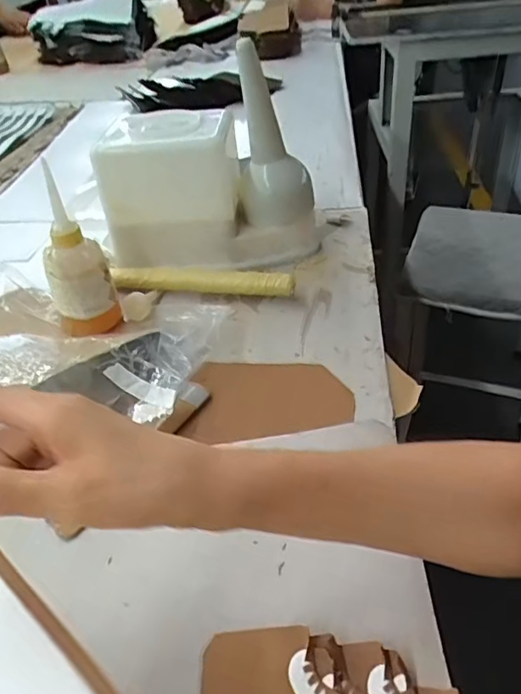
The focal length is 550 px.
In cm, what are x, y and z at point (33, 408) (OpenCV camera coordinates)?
(-10.7, 2.9, 26.0)

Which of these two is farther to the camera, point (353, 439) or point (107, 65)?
point (107, 65)

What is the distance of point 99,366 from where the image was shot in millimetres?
488

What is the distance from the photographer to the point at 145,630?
36.3 centimetres

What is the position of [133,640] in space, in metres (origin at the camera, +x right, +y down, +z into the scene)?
(-0.082, 0.191, 0.359)

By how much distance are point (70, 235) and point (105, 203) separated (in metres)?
0.115

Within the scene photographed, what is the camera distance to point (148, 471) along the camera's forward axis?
0.249 m

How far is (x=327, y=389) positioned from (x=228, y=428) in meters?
0.098

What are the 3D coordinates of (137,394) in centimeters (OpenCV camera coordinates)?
(-10.7, 4.1, 48.3)

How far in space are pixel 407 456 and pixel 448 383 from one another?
1.195 meters

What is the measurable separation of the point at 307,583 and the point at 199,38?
1.950 metres

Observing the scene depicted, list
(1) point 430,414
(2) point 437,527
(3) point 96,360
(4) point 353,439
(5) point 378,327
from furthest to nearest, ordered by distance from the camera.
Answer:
(1) point 430,414 > (5) point 378,327 > (3) point 96,360 > (4) point 353,439 > (2) point 437,527

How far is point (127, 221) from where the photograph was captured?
2.164ft

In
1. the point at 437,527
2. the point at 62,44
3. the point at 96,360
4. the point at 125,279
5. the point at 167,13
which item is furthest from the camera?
the point at 167,13

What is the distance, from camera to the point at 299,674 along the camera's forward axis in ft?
1.035

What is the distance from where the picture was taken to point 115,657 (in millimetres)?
352

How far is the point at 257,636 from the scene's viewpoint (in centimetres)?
33.2

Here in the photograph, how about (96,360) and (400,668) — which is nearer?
(400,668)

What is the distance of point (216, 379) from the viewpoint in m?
0.528

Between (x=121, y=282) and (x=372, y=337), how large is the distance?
11.93 inches

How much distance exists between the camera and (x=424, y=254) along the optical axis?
97.0cm

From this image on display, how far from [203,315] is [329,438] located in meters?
0.216

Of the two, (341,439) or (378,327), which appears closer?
(341,439)
